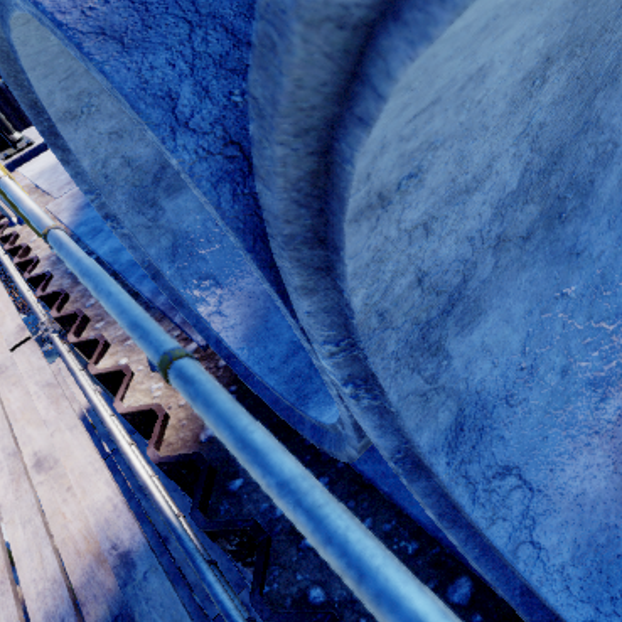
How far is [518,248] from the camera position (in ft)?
3.88

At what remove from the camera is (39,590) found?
7.68 feet

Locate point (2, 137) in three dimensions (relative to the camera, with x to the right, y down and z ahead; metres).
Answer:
(-4.27, -2.38, 8.31)

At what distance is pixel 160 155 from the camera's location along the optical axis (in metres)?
2.42

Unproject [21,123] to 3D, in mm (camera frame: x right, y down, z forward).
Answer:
(-14774, -9480, 30610)

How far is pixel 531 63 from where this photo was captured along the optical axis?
0.80 meters

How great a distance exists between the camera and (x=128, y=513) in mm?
2461

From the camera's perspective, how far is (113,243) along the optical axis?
15.0 ft

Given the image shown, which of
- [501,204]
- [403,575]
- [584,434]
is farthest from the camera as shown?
[584,434]

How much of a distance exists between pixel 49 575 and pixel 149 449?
662 millimetres

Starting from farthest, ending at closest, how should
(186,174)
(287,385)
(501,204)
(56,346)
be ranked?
(56,346) → (287,385) → (501,204) → (186,174)

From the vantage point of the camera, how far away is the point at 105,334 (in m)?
3.65

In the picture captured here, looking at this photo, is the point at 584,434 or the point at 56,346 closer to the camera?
the point at 584,434

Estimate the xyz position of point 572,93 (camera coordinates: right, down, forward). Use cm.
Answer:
(50, -41, 102)

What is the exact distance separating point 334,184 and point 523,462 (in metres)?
0.91

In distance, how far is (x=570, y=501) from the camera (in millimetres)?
1243

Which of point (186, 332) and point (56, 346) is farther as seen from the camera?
point (56, 346)

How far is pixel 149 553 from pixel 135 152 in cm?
165

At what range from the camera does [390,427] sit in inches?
46.7

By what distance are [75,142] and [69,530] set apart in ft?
5.64

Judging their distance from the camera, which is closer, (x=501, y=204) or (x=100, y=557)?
(x=501, y=204)

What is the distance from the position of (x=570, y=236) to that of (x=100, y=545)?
2.26 meters

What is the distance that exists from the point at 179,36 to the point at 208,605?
679 cm
